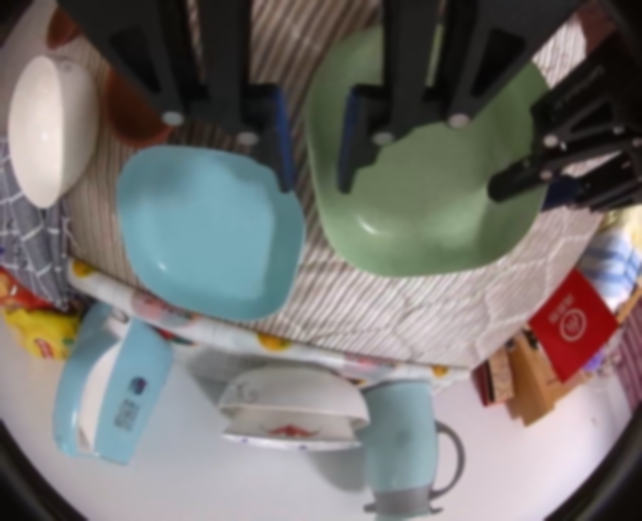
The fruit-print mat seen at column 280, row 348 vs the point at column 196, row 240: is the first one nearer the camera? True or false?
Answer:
False
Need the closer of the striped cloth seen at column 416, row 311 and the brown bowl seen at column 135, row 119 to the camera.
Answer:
brown bowl
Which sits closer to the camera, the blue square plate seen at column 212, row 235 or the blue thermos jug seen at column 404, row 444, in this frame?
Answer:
blue square plate
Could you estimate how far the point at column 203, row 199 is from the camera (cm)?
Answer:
16.6
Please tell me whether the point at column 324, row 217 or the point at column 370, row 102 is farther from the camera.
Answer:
point at column 324, row 217
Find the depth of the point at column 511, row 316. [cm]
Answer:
25.9
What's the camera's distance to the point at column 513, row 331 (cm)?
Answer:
28.2
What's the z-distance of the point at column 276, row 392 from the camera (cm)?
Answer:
21.4
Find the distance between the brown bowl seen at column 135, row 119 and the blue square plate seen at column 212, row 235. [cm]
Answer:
10.8
